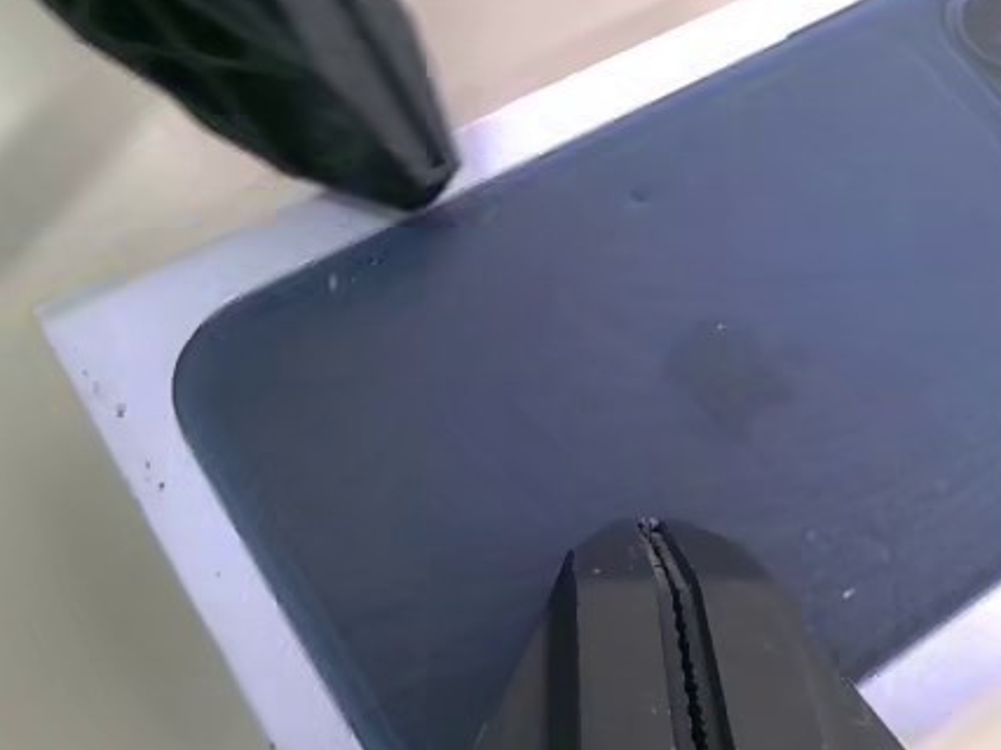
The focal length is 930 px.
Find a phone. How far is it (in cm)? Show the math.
Position in the image: (896, 291)
Endpoints: (668, 96), (925, 634)
Size in pixels = sqrt((925 - 668)**2 + (634 - 96)**2) = 596 px
Actual size ~ 7.7 cm
Distance = focal length * actual size / size in pixels = 930 * 7.7 / 596 = 12.0 cm
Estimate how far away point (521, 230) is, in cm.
11.6
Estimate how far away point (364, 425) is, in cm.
10.5
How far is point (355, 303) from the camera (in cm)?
11.0
